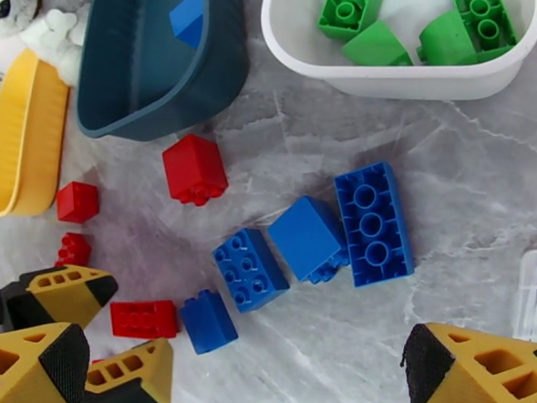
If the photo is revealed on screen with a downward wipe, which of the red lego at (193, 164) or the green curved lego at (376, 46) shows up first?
the green curved lego
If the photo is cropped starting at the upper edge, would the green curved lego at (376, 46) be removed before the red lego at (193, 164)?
yes
